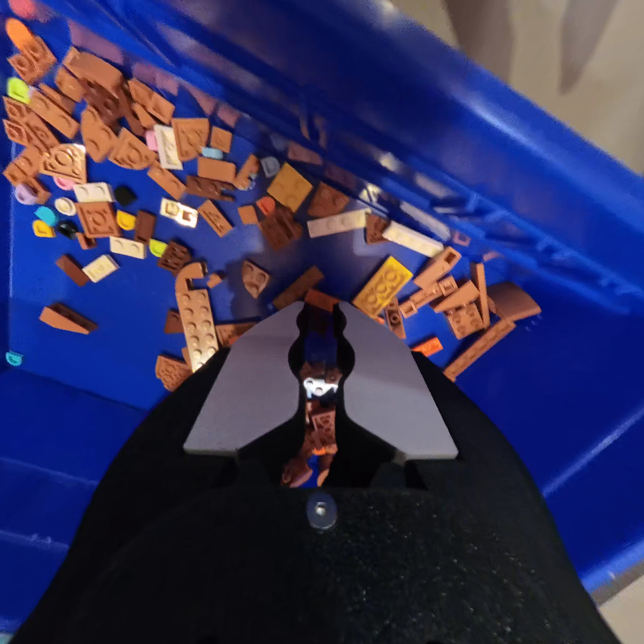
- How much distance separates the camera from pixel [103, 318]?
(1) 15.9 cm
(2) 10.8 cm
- (1)
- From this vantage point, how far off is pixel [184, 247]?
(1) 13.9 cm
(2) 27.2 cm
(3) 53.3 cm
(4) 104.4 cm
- (1)
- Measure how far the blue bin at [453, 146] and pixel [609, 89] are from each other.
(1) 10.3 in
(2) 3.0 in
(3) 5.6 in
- (3)
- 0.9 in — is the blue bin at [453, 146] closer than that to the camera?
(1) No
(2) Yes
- (1)
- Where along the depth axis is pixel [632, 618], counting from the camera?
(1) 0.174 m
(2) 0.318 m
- (2)
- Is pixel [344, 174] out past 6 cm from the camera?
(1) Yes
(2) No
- (1)
